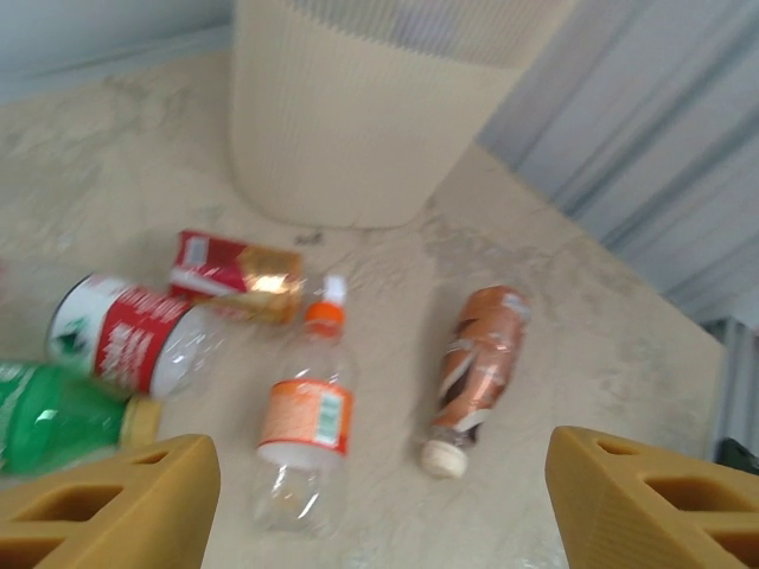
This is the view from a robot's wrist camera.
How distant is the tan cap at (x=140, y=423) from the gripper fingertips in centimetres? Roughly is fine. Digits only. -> 22
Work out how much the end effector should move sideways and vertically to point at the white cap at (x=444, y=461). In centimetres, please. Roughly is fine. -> 5 right; 19 down
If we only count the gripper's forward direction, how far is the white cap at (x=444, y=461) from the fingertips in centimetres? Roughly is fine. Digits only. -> 17
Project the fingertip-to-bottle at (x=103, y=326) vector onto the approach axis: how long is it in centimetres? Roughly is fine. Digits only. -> 16
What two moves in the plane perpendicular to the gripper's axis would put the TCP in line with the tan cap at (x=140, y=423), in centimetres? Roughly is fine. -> 14 left; 12 down
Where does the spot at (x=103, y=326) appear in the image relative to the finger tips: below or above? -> above
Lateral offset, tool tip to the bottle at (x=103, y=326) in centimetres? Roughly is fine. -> 16 left
